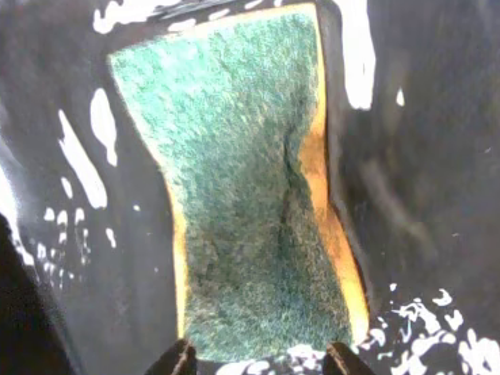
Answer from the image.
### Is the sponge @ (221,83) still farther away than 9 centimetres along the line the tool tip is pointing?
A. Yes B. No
B

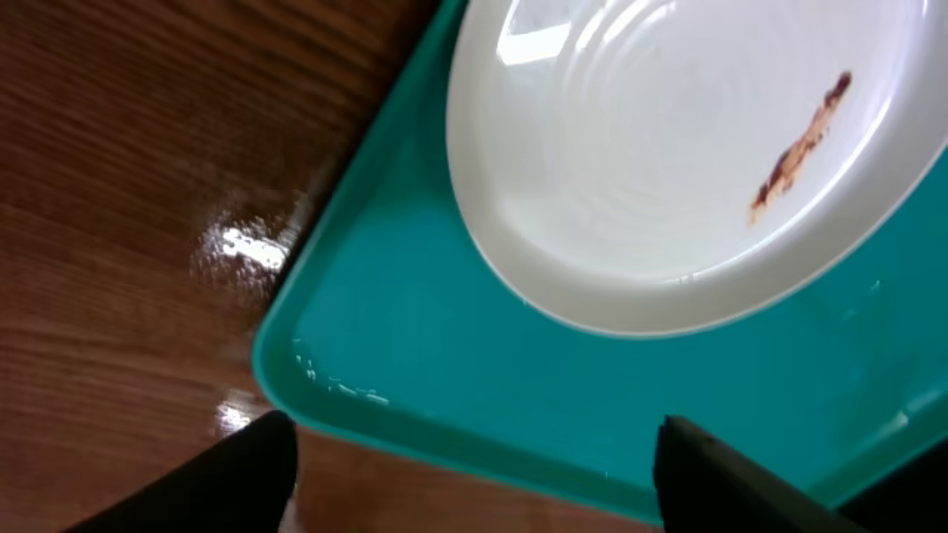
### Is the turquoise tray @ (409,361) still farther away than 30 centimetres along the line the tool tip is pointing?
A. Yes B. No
B

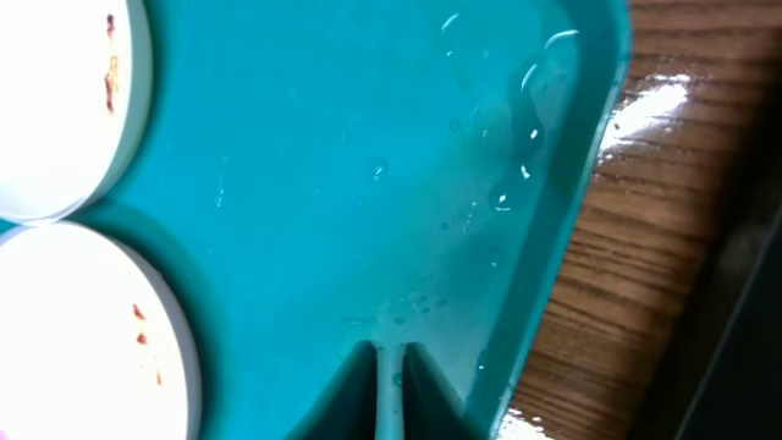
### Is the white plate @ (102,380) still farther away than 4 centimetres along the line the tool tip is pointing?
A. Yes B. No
A

